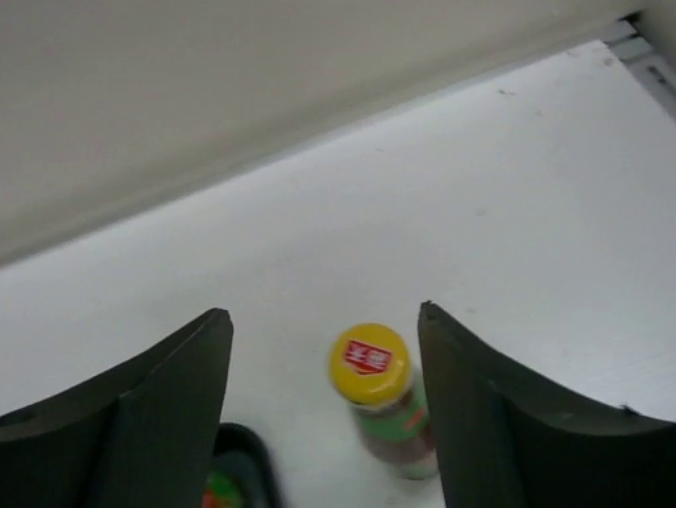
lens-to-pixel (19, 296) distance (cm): 51
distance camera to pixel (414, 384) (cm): 22
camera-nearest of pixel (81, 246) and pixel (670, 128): pixel (670, 128)
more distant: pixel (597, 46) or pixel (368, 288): pixel (597, 46)
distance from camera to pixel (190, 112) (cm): 49
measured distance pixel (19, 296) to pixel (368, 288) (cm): 35
